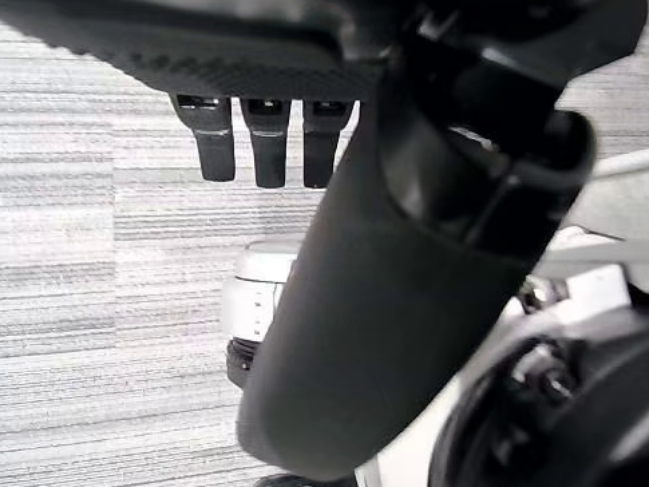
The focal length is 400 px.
**If I'm looking through this camera, how far away is the surface at (147, 78)?**
0.073 meters.

**Need depth of the surface at (545, 328) from the camera.**
0.148 meters.

**Does the gap between the lens and the surface at (363, 290) exceed 0.2 meters? Reply YES or NO.**
NO.

**Estimate the distance between the camera and the surface at (638, 325).**
0.125 meters.

**What's the depth of the surface at (589, 145) in this frame?**
0.063 meters.

